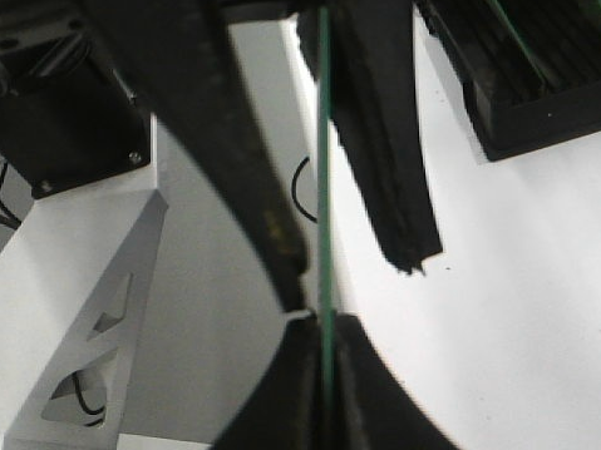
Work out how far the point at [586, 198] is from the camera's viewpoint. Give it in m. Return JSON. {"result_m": 0.347}
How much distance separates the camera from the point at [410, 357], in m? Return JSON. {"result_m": 0.319}
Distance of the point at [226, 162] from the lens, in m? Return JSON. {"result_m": 0.117}
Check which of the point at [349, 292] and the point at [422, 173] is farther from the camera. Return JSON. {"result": "point at [349, 292]"}
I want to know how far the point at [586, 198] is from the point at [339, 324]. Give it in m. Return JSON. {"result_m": 0.286}
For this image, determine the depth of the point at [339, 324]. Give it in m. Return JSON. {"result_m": 0.109}
